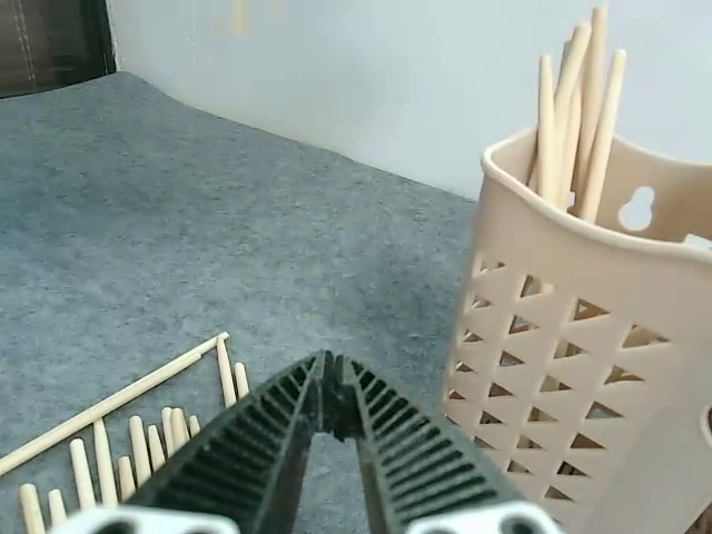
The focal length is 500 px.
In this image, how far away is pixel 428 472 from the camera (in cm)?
8.7

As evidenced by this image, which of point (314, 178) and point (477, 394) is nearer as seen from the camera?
point (477, 394)

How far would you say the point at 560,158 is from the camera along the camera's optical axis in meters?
0.18

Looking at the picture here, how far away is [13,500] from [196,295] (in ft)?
0.49

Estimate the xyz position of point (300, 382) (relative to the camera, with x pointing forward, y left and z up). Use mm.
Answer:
(119, 16, -27)

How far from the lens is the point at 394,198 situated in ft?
1.56

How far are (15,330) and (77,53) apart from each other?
0.50m

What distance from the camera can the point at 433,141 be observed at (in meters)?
0.49

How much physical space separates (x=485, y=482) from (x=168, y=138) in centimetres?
53.7

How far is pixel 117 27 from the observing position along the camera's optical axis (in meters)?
0.65

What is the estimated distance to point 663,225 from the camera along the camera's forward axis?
0.608 ft

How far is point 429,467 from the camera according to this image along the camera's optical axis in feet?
0.29

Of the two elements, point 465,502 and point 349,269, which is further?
point 349,269

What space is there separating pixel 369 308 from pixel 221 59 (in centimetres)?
40.3

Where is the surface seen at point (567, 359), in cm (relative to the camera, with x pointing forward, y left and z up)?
(15.3, -6.1, -2.8)

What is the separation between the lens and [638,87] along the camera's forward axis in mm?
378

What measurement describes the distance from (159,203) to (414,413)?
376 mm

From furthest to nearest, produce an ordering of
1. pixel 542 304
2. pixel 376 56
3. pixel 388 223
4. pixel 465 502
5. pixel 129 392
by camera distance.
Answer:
pixel 376 56 > pixel 388 223 > pixel 129 392 > pixel 542 304 > pixel 465 502

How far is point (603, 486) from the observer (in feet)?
0.54

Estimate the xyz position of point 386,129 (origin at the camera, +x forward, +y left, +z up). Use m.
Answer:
(0.511, -0.018, 0.141)

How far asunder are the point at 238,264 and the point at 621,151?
0.26 m

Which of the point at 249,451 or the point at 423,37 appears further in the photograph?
the point at 423,37

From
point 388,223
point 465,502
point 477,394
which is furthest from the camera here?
point 388,223
